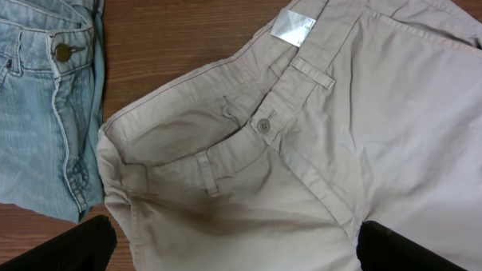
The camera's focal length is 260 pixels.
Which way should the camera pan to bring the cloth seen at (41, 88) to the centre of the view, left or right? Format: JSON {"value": "left"}
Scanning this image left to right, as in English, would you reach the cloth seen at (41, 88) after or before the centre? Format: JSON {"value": "before"}
